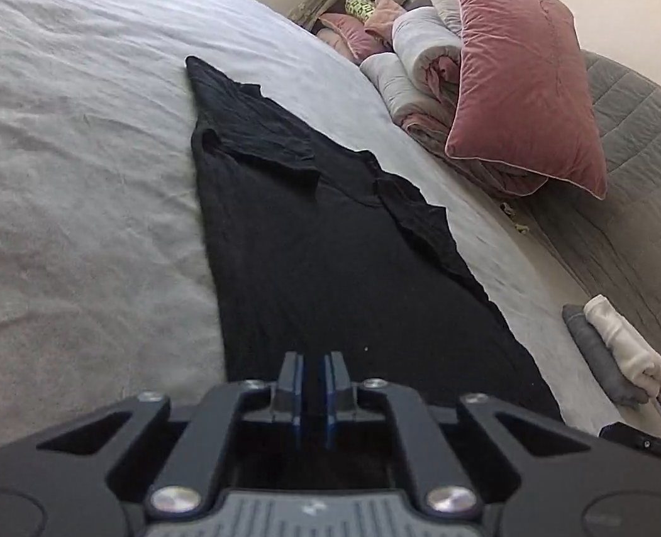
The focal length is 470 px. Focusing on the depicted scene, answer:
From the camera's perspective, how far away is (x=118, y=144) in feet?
0.814

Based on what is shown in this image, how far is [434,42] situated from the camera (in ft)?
3.530

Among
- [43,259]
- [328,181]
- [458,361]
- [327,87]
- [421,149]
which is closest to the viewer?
[43,259]

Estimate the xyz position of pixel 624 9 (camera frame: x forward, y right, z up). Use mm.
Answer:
(1364, 1166, 996)

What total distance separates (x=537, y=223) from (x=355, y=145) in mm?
835

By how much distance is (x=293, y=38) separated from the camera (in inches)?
43.72

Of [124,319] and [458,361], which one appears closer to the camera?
[124,319]

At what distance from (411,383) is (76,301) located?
0.188 m

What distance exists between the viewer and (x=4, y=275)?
13.8 cm

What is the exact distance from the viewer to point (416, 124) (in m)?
1.095

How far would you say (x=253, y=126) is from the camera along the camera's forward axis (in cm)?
40.3

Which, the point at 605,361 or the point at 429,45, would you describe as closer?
the point at 605,361

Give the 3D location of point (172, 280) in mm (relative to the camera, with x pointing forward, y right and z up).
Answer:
(200, -70, -6)

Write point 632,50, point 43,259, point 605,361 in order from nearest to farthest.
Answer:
point 43,259 → point 605,361 → point 632,50

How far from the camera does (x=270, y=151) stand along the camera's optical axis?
0.385 metres

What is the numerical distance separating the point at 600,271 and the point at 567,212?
0.213 m

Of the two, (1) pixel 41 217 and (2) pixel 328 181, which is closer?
(1) pixel 41 217

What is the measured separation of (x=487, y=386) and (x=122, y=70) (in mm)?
382

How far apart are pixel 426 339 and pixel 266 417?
0.809 feet

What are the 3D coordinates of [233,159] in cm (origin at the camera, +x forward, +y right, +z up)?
(32.6, -6.9, 7.8)

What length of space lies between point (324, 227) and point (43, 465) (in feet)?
0.985

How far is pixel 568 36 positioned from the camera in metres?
1.026

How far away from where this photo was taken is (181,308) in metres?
0.193
